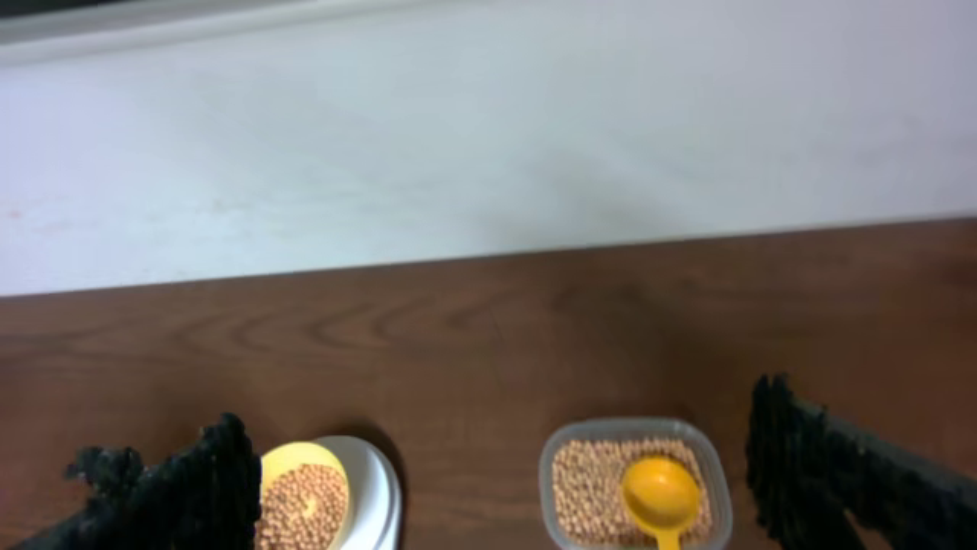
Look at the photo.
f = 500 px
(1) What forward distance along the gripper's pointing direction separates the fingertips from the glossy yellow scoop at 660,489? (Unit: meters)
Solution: 0.256 m more.
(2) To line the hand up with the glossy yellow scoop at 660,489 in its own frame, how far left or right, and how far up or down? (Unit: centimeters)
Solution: Move 15.9 cm to the right and 29.5 cm down.
